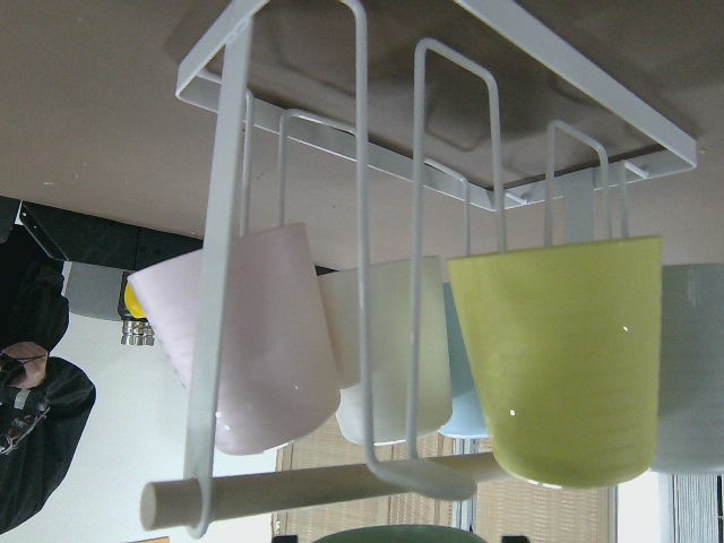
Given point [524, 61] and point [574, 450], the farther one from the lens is point [524, 61].
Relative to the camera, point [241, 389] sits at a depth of 193 mm.
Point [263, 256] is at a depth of 193 mm.
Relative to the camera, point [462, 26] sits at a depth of 194 mm.
